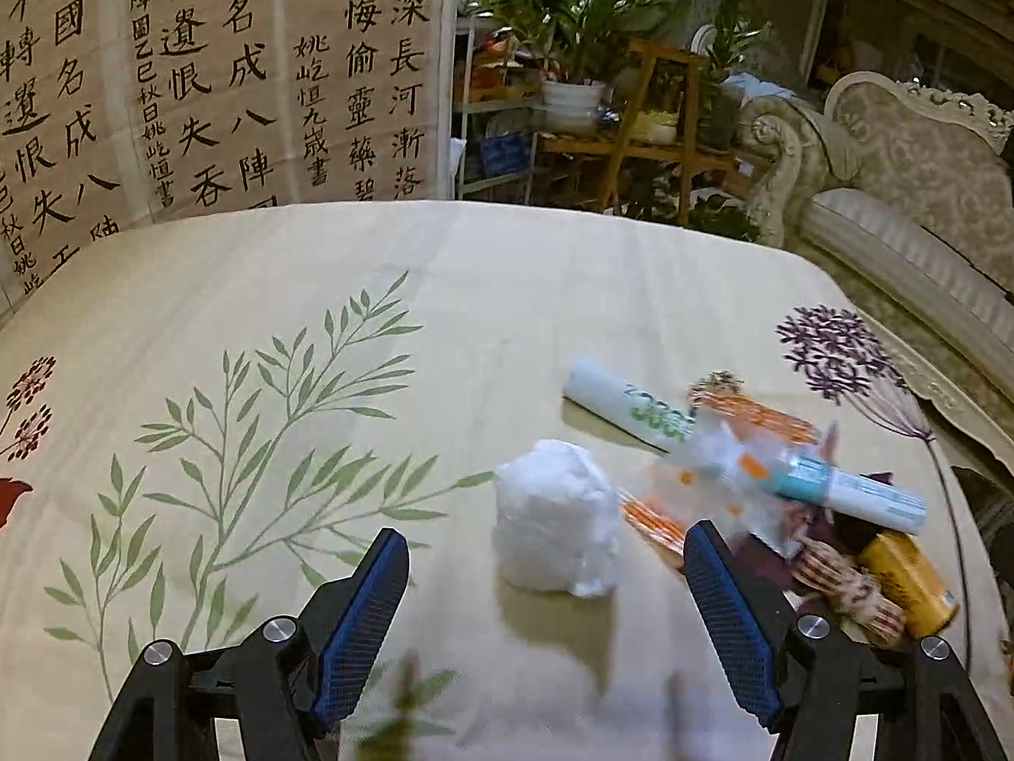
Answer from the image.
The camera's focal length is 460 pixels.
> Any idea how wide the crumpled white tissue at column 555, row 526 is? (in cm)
About 3.6 centimeters.
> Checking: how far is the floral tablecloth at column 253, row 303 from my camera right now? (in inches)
Roughly 9.0 inches from the viewpoint.
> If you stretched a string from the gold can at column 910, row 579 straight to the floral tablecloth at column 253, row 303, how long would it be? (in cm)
About 35.4 centimeters, straight-line.
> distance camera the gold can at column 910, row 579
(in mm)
About 129 millimeters.
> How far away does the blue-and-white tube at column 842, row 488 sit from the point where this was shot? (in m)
Roughly 0.149 meters from the viewpoint.
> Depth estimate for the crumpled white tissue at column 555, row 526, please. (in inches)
Somewhere near 4.9 inches.
